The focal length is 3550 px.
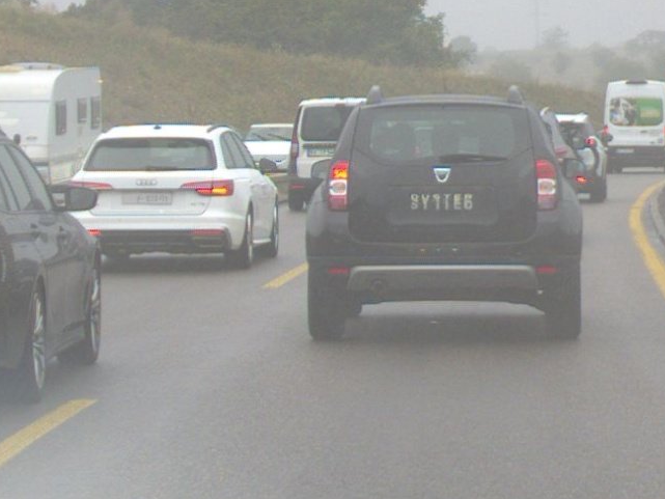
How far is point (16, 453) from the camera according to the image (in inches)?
650

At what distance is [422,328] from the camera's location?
22415 millimetres

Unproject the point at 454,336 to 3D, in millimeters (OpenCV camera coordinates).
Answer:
(772, 544, 22468)

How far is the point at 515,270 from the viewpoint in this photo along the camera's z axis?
22381 mm

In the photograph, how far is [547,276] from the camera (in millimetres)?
22322

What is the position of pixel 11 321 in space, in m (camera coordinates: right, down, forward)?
(-1.49, 0.33, 16.61)

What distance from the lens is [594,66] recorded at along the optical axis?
22.3 m

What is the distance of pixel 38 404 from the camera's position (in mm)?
16697

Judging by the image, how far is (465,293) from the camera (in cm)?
2245

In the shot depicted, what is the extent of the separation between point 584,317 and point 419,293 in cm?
106

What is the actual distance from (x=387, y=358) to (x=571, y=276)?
1254mm

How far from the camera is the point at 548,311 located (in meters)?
22.8

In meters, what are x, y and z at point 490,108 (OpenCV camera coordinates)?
(0.99, -0.89, 22.43)

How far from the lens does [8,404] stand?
652 inches

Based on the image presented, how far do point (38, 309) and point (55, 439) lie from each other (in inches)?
29.8
